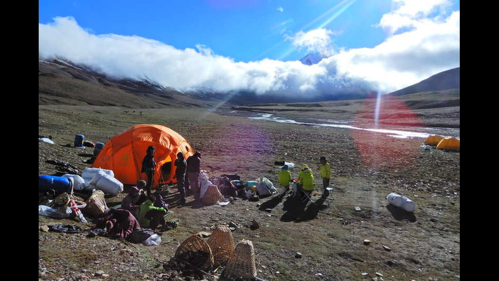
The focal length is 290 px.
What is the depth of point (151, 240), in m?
5.646
